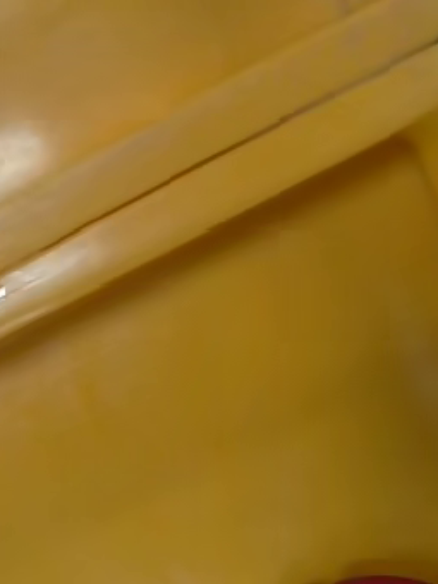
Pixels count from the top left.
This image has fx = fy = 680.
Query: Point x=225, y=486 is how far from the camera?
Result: ~25.3 cm
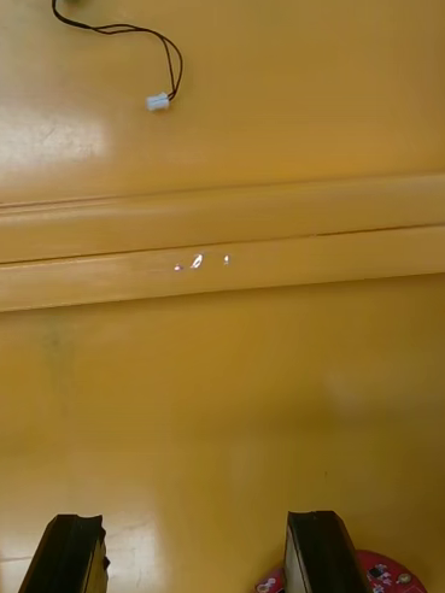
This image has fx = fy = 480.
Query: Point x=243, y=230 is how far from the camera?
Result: ~14.8 cm
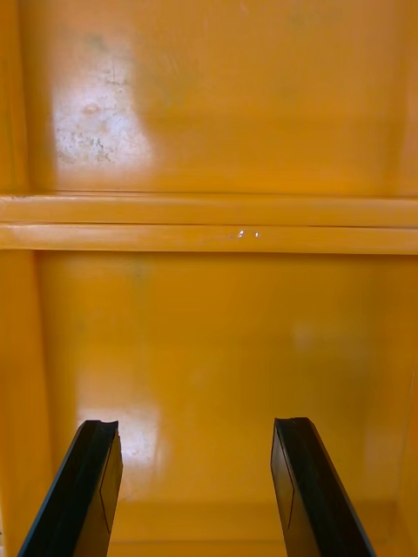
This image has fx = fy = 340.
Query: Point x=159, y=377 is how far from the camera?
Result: ~27.6 cm
